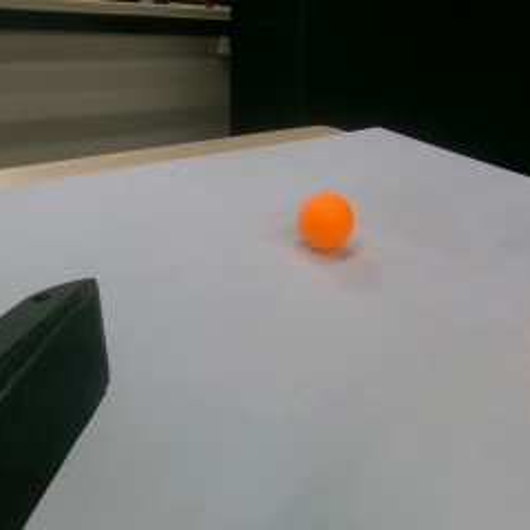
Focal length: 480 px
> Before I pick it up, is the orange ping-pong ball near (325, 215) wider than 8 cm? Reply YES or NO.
NO
